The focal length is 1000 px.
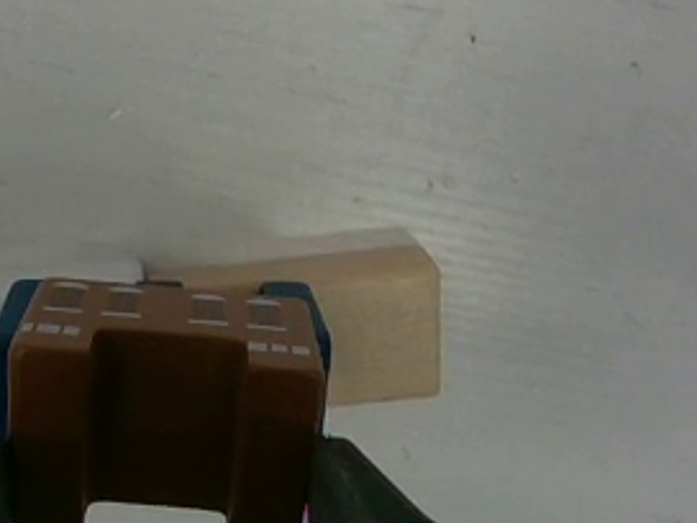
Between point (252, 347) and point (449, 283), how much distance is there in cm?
9.5

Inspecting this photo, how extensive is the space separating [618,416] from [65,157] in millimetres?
145

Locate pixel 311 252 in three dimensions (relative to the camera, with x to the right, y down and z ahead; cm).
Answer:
(-0.9, -0.2, 22.5)

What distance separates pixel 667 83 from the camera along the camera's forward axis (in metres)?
0.229

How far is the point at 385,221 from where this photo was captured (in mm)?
226

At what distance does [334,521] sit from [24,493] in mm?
54

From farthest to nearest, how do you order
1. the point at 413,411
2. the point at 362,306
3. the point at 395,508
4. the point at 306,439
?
the point at 413,411 > the point at 362,306 > the point at 306,439 > the point at 395,508

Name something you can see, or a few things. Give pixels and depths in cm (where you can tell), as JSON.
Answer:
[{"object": "blue block", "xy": [6, 316]}, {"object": "pale plank", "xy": [383, 319], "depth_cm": 21.9}, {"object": "brown notched block", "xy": [167, 403], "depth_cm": 14.5}]

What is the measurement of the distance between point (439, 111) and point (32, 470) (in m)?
0.122

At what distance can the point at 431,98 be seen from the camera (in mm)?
220

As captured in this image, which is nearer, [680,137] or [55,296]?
[55,296]

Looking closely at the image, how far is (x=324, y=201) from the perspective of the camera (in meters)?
0.222

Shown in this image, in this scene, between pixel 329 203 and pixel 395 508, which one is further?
pixel 329 203

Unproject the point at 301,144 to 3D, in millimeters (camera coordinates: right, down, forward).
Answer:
(-11, -25, 217)

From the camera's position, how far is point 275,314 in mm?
162

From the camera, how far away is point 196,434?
0.483 ft

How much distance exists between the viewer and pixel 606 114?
22.9 centimetres

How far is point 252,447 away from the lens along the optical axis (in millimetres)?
143
